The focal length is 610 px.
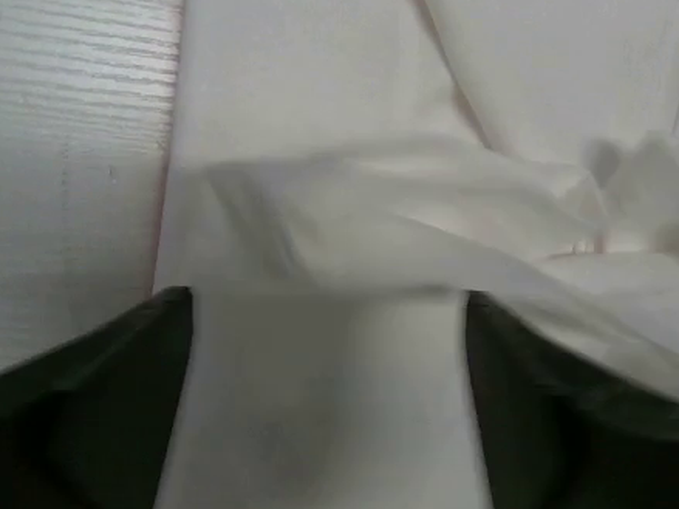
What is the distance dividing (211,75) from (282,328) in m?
0.092

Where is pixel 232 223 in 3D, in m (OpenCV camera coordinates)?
(-0.037, -0.011, 0.210)

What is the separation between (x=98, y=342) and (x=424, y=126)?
0.505 ft

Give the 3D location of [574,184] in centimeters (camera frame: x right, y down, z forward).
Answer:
(9.5, -2.8, 24.3)

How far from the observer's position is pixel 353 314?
228 millimetres

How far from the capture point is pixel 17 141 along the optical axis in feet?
0.628

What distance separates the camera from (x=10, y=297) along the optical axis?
7.81 inches

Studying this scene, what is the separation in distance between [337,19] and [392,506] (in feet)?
0.628

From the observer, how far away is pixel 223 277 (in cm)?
21.3

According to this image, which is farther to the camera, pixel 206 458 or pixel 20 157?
pixel 206 458

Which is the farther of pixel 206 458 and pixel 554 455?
pixel 206 458

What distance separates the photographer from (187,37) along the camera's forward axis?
19.9 centimetres

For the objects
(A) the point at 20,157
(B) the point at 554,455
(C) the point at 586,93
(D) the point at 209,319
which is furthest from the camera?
(C) the point at 586,93

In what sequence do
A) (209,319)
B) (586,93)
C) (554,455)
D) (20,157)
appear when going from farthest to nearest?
1. (586,93)
2. (209,319)
3. (20,157)
4. (554,455)

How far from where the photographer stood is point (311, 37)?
0.210 meters

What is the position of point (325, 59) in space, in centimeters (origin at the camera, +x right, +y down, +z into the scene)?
(-0.5, -6.9, 21.2)

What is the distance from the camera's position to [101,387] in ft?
0.311

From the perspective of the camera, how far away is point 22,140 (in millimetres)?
192

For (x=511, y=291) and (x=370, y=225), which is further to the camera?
(x=511, y=291)

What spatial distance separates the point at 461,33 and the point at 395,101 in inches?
1.44

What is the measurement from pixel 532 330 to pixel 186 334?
0.255 feet

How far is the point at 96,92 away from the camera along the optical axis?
0.639ft

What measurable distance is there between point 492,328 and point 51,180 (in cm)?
15.2
